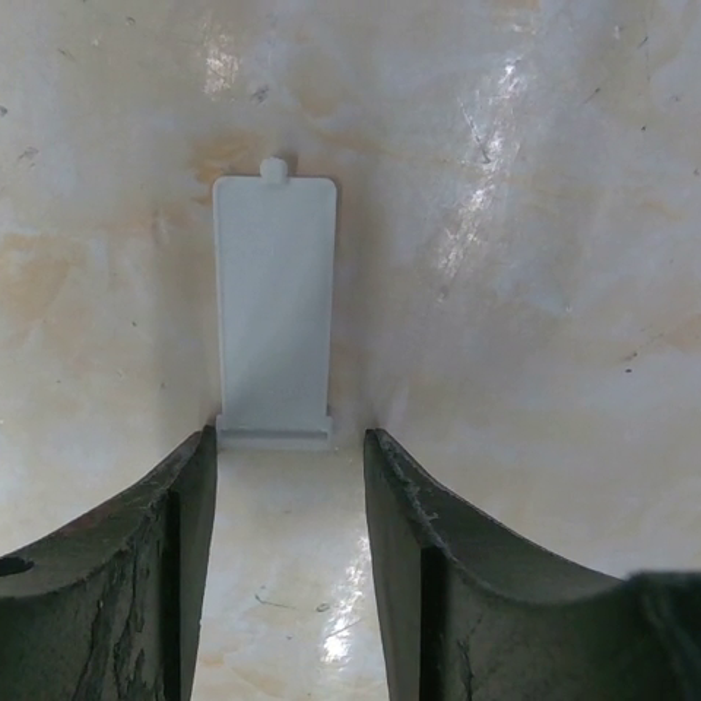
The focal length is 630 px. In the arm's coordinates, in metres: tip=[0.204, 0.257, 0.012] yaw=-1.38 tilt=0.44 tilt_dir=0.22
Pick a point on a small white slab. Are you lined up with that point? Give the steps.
Small white slab: at (272, 208)
Spot straight below the gripper: (288, 440)
Gap right in the image ≈ -0.003 m
Gap up in the image ≈ 0.055 m
Image right, in the arm's axes = (cos(yaw), sin(yaw)) = (cos(-1.38), sin(-1.38)) = (0.190, -0.982)
Image up, in the arm's axes = (-sin(yaw), cos(yaw)) = (0.982, 0.190)
Move = gap right × image right + gap up × image up = -0.003 × (0.190, -0.982) + 0.055 × (0.982, 0.190) = (0.053, 0.013) m
Target = tip + move = (0.204, 0.257) + (0.053, 0.013) = (0.257, 0.270) m
Distance to move = √(0.053² + 0.013²) = 0.055 m
Lined up (within 0.02 m)? 0.055 ≥ 0.02, so no
